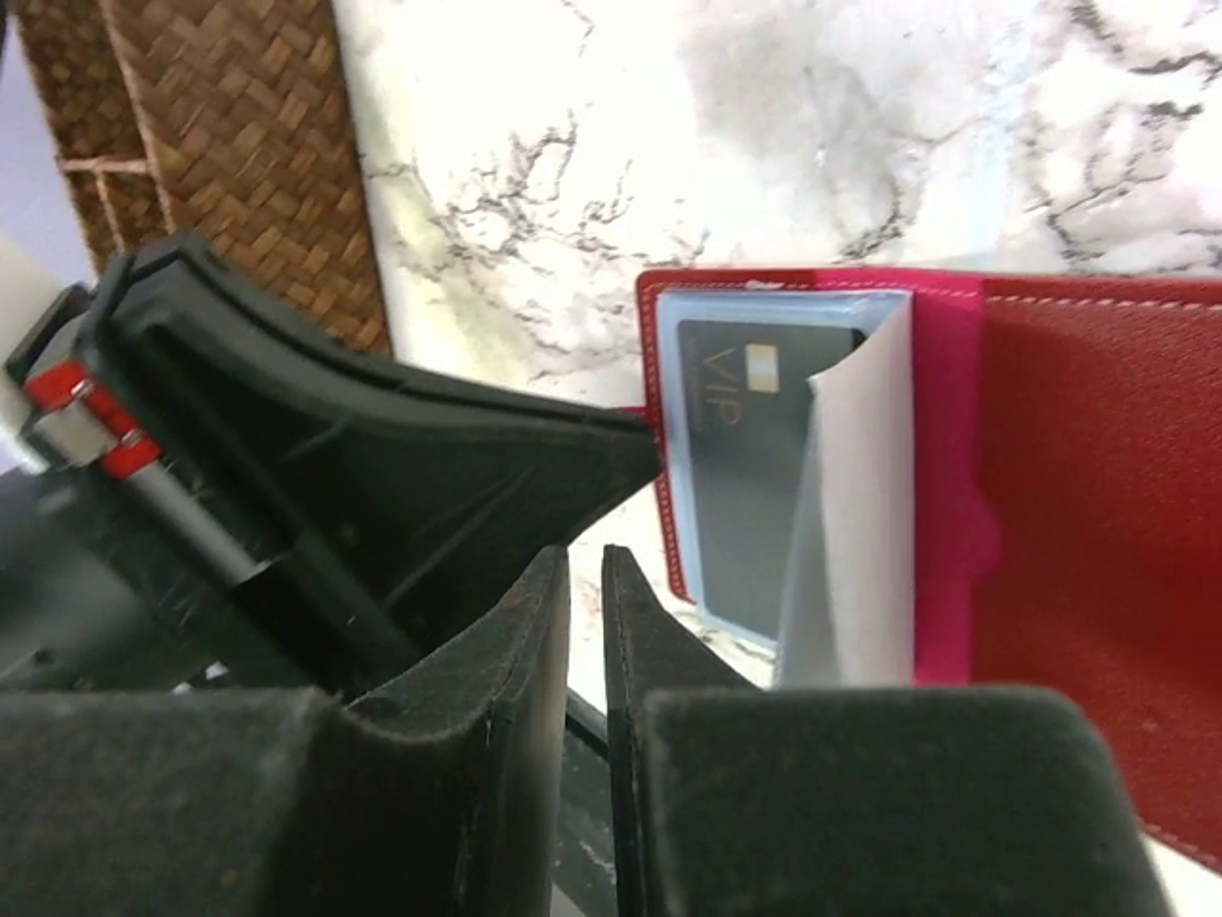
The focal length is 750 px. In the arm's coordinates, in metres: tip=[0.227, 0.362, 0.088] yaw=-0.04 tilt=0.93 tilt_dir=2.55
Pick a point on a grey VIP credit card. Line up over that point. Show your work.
Grey VIP credit card: pixel (745, 371)
Going straight down, the gripper lands at: (768, 475)
Error right in the image ≈ -0.008 m
Error up in the image ≈ 0.025 m
Image right, in the arm's axes = (cos(yaw), sin(yaw)) = (cos(-0.04), sin(-0.04)) = (0.999, -0.040)
Image up, in the arm's axes = (-sin(yaw), cos(yaw)) = (0.040, 0.999)
Move = error right × image right + error up × image up = -0.008 × (0.999, -0.040) + 0.025 × (0.040, 0.999) = (-0.007, 0.025) m
Target = tip + move = (0.227, 0.362) + (-0.007, 0.025) = (0.220, 0.387) m
Distance to move = √((-0.007)² + 0.025²) = 0.026 m
Already lined up (within 0.02 m)? 0.026 ≥ 0.02, so no
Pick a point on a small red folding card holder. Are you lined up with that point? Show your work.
Small red folding card holder: pixel (1066, 392)
Going straight down, the gripper lands at: (768, 475)
Error right in the image ≈ 0.059 m
Error up in the image ≈ 0.035 m
Image right, in the arm's axes = (cos(yaw), sin(yaw)) = (cos(-0.04), sin(-0.04)) = (0.999, -0.040)
Image up, in the arm's axes = (-sin(yaw), cos(yaw)) = (0.040, 0.999)
Move = error right × image right + error up × image up = 0.059 × (0.999, -0.040) + 0.035 × (0.040, 0.999) = (0.060, 0.033) m
Target = tip + move = (0.227, 0.362) + (0.060, 0.033) = (0.287, 0.395) m
Distance to move = √(0.060² + 0.033²) = 0.068 m
Lined up (within 0.02 m)? 0.068 ≥ 0.02, so no
